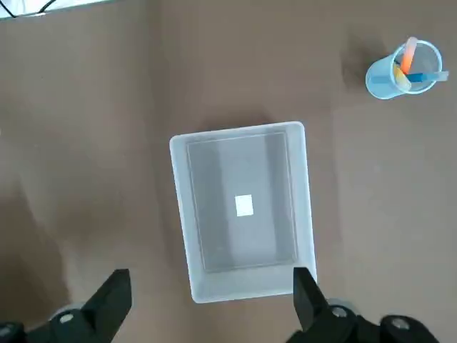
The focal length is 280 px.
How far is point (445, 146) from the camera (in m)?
0.581
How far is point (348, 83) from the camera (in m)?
0.568
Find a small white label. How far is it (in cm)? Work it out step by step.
Position in the image: (243, 206)
Edge pixels: (243, 195), (245, 215)
Span in the image = sqrt((245 - 243)^2 + (215 - 195)^2) = 20 px
True span ≈ 4.4 cm
Distance = focal length * true span / span in the image = 280 * 4.4 / 20 = 61.6 cm
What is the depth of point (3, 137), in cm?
59.1
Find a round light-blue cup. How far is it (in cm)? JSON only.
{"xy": [385, 78], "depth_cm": 50.1}
